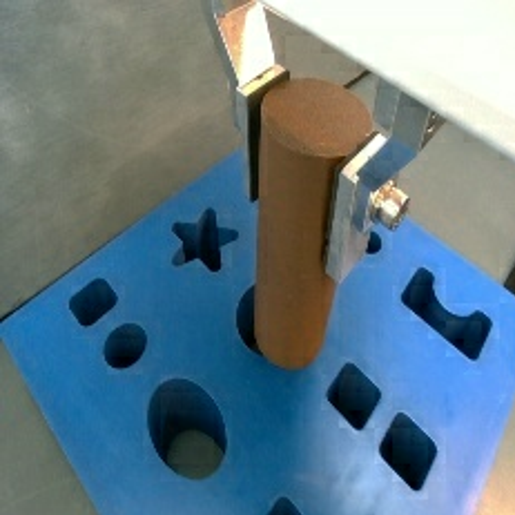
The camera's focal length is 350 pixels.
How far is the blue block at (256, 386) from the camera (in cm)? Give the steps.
Physical span ≈ 25.4 cm
Endpoints: (27, 305), (489, 469)
Apparent span = √((489 - 27)² + (469 - 305)²) = 490 px
Depth = focal length × physical span / apparent span = 350 × 25.4 / 490 = 18.1 cm
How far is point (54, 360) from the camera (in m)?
0.182
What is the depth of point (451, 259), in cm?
23.6
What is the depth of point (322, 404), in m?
0.178
